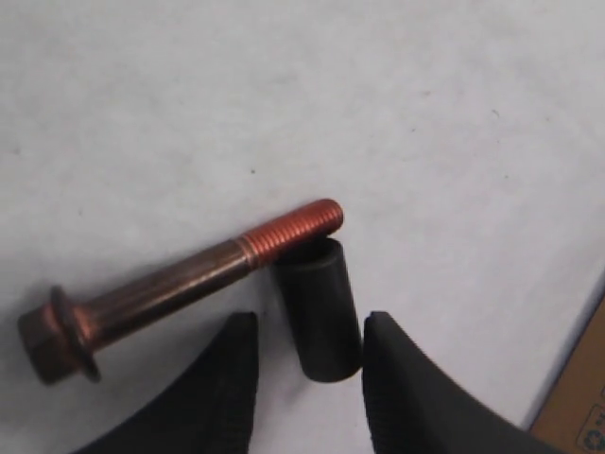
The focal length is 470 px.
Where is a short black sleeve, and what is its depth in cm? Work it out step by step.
Pixel: (319, 307)
Endpoints: (303, 243), (334, 381)
Size in the image = sqrt((334 - 303)^2 + (381 - 243)^2) = 141 px
Physical size: about 3.7 cm
Distance from the camera = focal length * physical size / size in the image = 470 * 3.7 / 141 = 12.3 cm
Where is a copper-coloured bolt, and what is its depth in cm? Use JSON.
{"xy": [171, 288], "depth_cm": 10.1}
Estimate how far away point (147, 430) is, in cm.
7.2
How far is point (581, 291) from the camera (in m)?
0.20
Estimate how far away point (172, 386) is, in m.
0.09
